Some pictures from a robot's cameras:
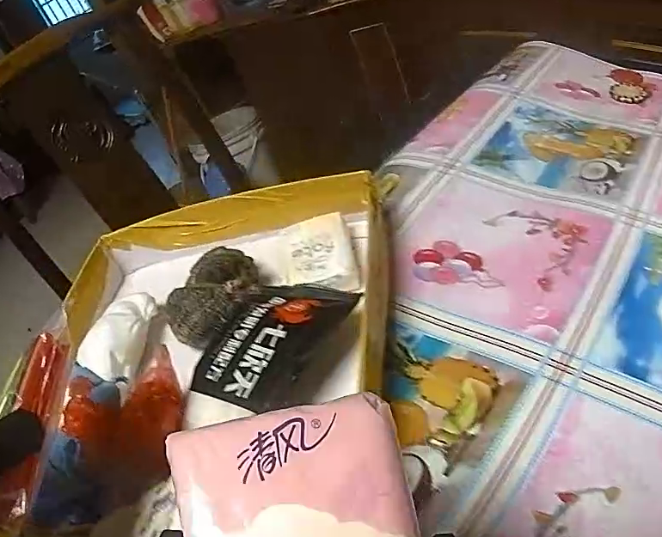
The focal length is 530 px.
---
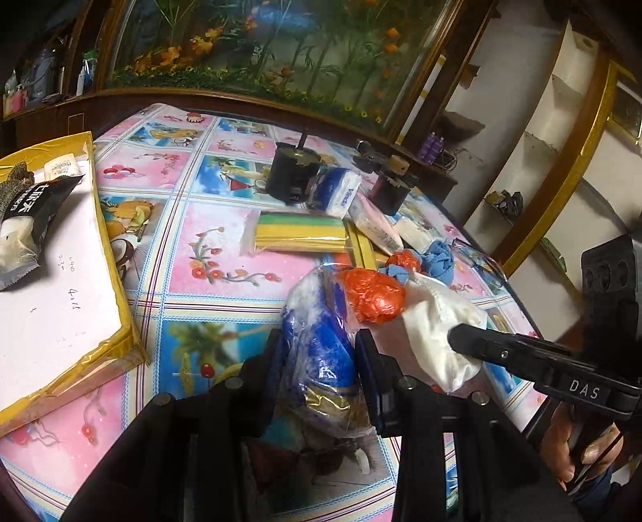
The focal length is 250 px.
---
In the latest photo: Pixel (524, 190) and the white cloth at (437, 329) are 155 cm apart.
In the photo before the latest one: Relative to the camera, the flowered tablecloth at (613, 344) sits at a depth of 26 cm.
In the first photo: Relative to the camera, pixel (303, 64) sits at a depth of 154 cm.
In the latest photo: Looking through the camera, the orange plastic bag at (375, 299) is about 17 cm away.
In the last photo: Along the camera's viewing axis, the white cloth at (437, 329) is 14 cm out.
